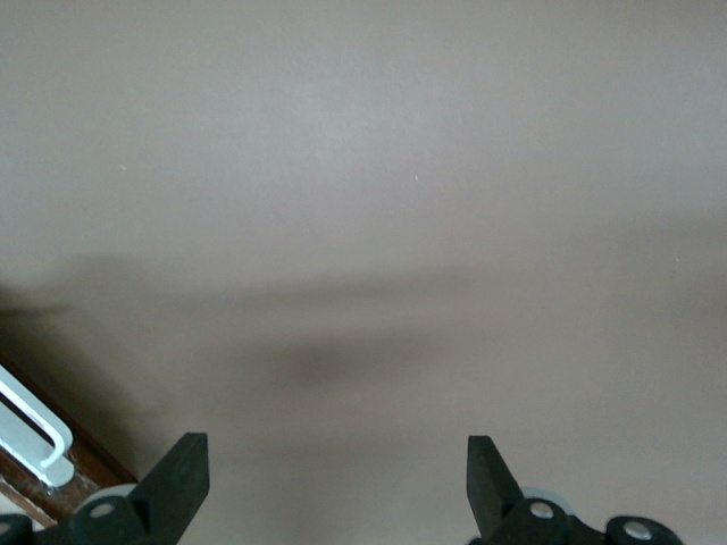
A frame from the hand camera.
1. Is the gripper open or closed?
Open, holding nothing
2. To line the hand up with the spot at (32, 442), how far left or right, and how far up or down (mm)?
Translate 282 mm left and 128 mm down.
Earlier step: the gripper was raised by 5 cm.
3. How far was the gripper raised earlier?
The gripper was raised by 5 cm.
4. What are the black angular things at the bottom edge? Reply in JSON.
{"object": "gripper fingers"}
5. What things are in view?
Two black gripper fingers, a plain pale grey surface with soft shadows, and a brown object with a pale slotted piece on it at the lower left.
